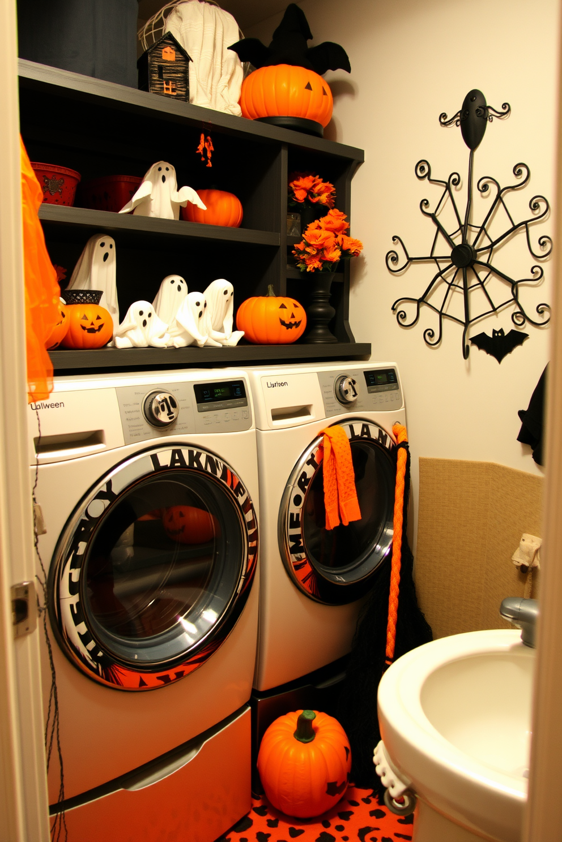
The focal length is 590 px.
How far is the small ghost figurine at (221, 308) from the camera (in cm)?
175.5
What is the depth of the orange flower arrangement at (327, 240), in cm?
193.6
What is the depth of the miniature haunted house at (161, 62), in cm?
166.5
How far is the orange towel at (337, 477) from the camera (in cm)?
165.4
